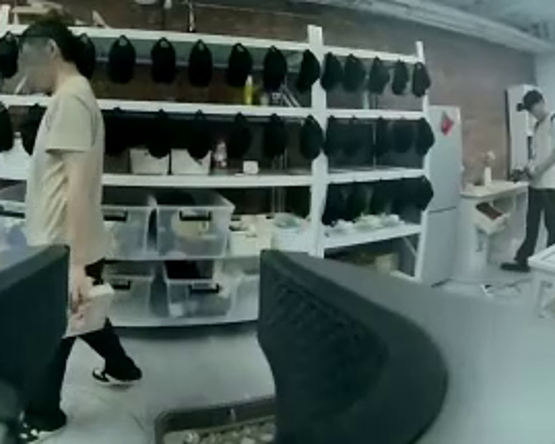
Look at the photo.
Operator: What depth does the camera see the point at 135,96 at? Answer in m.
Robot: About 1.86 m.
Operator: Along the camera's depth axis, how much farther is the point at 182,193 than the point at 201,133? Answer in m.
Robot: About 0.35 m further away.
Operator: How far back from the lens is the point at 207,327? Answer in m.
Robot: Roughly 2.08 m.
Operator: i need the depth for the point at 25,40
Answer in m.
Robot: The camera is 0.68 m from the point at 25,40.
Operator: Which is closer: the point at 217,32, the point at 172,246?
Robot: The point at 172,246 is closer to the camera.
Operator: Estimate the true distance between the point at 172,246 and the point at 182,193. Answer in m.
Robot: Roughly 0.41 m.
